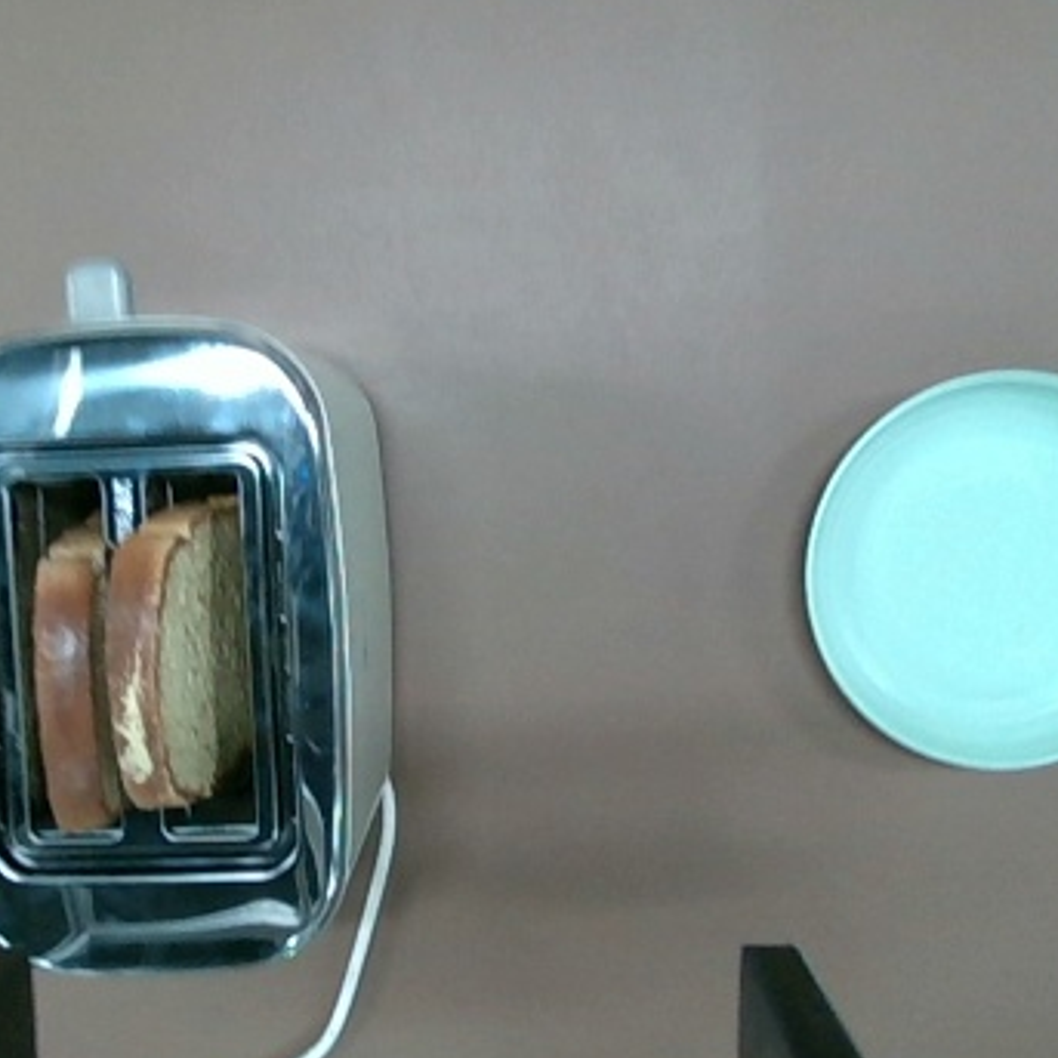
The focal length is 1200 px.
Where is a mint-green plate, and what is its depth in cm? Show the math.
Location: (1010, 572)
Opposite edges: (1007, 371), (1007, 769)
Apparent span = 769 - 371 = 398 px
Actual span ≈ 20.1 cm
Depth = focal length * actual span / apparent span = 1200 * 20.1 / 398 = 60.6 cm
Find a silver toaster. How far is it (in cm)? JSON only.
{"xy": [337, 504], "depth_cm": 45.7}
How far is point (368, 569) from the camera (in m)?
0.53
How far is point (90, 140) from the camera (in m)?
0.62
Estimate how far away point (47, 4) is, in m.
0.61
